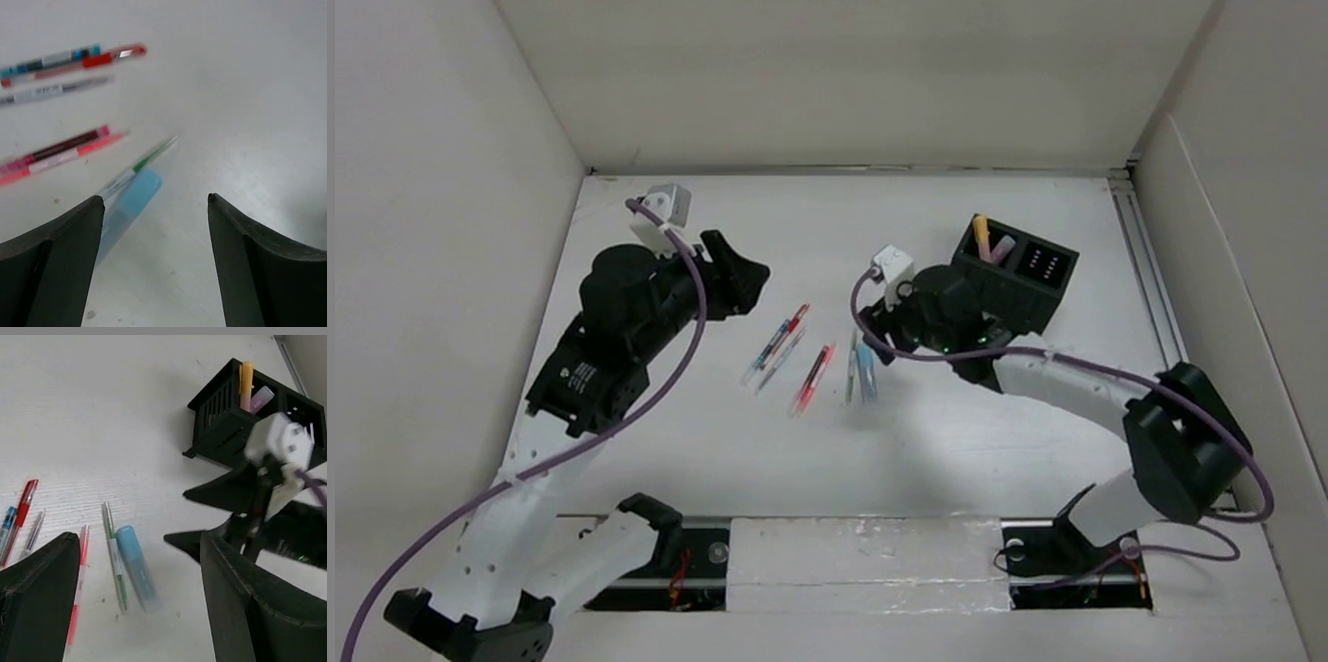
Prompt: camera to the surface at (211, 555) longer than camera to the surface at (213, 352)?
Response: No.

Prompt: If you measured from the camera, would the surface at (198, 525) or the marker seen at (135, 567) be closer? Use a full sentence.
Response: Of the two, the surface at (198, 525) and the marker seen at (135, 567), the one nearest the camera is the marker seen at (135, 567).

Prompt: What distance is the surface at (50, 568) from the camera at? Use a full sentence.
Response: The camera sees the surface at (50, 568) at a depth of 11 centimeters.

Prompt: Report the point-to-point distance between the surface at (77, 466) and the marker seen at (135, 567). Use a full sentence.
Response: The estimated distance from the marker seen at (135, 567) to the surface at (77, 466) is 16 centimeters.

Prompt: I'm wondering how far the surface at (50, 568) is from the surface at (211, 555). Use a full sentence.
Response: Measured point to point, the surface at (211, 555) and the surface at (50, 568) are 5 centimeters apart.

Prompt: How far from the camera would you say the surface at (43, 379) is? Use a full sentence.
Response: The z-distance from the camera to the surface at (43, 379) is 53 centimeters.

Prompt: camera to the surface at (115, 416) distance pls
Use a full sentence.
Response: The depth at the surface at (115, 416) is 57 centimeters.

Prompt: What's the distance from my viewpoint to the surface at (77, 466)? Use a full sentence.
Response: Measured from the camera, the surface at (77, 466) is 51 centimeters away.

